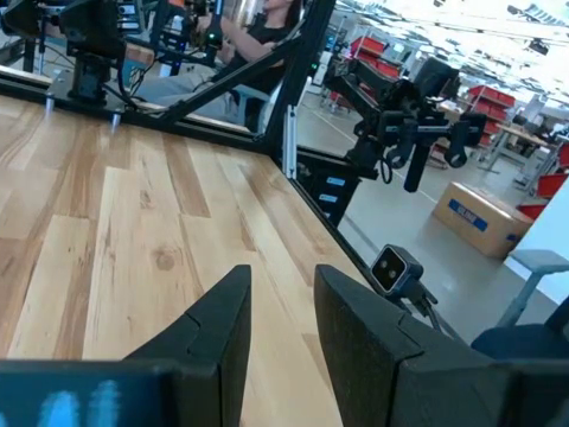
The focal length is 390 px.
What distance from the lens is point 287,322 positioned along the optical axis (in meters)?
0.358

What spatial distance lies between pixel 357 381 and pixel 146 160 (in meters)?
0.546

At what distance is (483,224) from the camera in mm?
3586

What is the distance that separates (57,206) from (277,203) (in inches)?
12.34

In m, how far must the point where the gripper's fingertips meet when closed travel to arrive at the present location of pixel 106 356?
0.205

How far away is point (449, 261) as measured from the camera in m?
3.120

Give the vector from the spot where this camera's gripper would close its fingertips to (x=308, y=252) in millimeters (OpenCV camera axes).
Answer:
(29, 29, 385)

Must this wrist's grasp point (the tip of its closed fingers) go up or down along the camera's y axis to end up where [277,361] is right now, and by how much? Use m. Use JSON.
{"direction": "down", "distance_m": 0.100}

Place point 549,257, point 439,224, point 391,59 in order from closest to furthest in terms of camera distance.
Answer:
1. point 549,257
2. point 439,224
3. point 391,59

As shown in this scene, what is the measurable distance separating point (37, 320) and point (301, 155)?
2.120 feet

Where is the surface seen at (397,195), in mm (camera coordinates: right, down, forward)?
(1208, -197, 4251)

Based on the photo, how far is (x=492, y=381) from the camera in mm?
42

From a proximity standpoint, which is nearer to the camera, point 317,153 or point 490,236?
point 317,153

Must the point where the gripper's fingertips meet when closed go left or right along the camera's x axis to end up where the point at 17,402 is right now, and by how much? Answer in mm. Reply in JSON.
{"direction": "left", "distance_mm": 26}

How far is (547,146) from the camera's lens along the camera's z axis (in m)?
4.266

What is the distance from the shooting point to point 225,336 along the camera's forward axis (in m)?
0.065

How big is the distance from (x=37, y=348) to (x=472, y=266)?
11.178 feet

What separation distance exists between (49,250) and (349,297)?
12.75 inches

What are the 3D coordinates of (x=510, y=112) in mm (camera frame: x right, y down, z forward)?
(2559, -1154, 4577)

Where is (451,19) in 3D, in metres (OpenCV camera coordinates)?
(1.873, -2.193, 4.498)

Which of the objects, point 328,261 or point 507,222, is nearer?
point 328,261

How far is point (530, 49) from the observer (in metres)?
4.328

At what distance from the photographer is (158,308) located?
12.24 inches

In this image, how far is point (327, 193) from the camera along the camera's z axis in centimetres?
89.2

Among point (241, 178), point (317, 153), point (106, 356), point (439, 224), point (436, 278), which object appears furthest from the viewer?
point (439, 224)

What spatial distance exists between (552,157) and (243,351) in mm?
4849

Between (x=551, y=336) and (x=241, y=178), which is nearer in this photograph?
(x=241, y=178)
